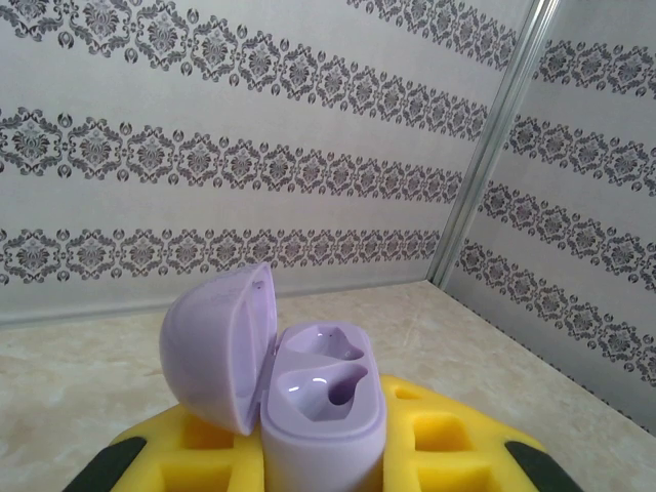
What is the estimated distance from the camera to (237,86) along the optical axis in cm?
50.8

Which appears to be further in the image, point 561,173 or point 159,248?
point 561,173

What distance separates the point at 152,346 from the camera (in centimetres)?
47.9

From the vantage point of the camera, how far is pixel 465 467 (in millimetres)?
57

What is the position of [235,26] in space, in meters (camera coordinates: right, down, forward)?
(-0.102, -0.265, 0.475)

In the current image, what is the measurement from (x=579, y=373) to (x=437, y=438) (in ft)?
2.584

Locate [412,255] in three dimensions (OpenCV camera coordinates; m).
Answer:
(0.197, 0.014, 0.870)

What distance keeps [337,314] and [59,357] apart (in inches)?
15.10

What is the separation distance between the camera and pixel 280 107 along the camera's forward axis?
0.553 m

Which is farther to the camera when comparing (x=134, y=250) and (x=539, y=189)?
(x=539, y=189)

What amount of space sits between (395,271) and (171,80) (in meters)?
0.570

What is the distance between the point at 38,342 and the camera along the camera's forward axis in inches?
17.30

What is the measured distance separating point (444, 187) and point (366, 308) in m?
0.314

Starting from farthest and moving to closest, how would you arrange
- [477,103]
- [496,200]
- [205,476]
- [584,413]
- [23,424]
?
[496,200]
[477,103]
[584,413]
[23,424]
[205,476]

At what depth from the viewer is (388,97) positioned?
0.647 meters

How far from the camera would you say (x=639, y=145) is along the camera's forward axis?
62.5 cm

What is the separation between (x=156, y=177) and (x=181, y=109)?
90 millimetres

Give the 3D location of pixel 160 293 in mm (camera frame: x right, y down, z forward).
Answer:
(-230, 63, 575)

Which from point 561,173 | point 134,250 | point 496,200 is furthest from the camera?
point 496,200

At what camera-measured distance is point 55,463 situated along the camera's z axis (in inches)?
12.90

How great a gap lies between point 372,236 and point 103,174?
1.545 feet

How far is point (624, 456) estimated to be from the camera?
51.0 cm

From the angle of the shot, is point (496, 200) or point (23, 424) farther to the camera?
point (496, 200)
